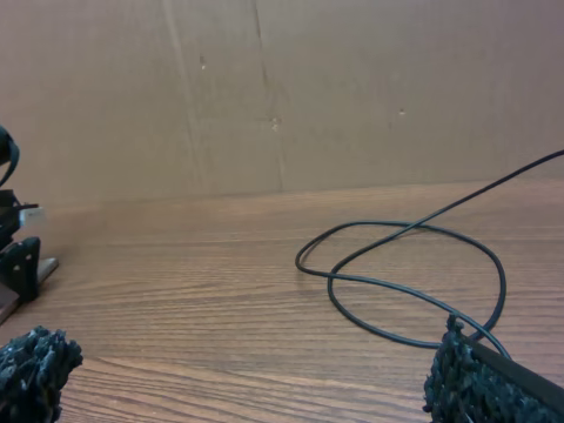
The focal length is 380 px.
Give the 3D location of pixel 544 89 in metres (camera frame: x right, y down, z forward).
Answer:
(0.341, -0.158, 0.519)

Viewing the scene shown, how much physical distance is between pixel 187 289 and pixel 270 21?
1.285 feet

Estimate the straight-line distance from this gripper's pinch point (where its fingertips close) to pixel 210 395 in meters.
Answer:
0.24

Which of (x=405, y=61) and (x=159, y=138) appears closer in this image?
(x=405, y=61)

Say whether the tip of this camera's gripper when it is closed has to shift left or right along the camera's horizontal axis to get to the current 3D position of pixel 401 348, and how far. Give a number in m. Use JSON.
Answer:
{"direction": "right", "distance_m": 0.106}

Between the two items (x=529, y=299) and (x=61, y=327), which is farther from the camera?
(x=61, y=327)

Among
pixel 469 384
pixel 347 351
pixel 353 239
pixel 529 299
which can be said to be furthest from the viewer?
pixel 353 239

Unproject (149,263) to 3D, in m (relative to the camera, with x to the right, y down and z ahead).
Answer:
(-0.180, 0.071, 0.505)

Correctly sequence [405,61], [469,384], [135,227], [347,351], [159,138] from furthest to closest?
1. [159,138]
2. [135,227]
3. [405,61]
4. [347,351]
5. [469,384]

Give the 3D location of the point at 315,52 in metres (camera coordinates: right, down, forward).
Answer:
(0.047, -0.230, 0.553)

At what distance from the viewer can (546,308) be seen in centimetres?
34.2

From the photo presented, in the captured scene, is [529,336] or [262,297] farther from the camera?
[262,297]

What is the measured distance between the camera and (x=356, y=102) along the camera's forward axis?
572 millimetres

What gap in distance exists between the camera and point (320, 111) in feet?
1.93

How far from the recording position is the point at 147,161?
68.9 centimetres

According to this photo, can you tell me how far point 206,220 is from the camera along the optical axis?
1.976ft

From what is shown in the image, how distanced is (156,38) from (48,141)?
0.32 meters

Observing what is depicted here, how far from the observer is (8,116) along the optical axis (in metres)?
0.71

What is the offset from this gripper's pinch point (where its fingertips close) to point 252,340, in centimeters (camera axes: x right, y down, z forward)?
(-2.1, 8.5, 26.0)

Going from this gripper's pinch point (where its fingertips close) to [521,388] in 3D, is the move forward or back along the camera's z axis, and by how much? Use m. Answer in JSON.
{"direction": "back", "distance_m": 0.025}

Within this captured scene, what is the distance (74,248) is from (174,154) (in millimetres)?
229

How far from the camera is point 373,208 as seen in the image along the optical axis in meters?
0.55

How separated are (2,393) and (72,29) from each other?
709 mm

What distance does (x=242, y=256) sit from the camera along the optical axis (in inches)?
19.18

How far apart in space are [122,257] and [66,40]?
0.40m

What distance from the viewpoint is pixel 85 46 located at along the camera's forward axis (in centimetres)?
61.8

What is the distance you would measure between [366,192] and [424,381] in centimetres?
34.8
